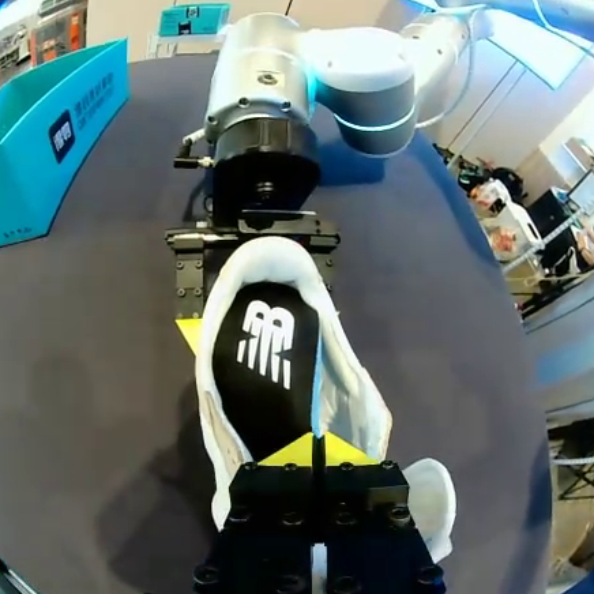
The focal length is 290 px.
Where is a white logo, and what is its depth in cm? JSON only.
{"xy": [270, 324], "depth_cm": 15.0}
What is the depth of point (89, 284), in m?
0.210
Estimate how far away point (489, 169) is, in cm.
196.9
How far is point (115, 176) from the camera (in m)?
0.260
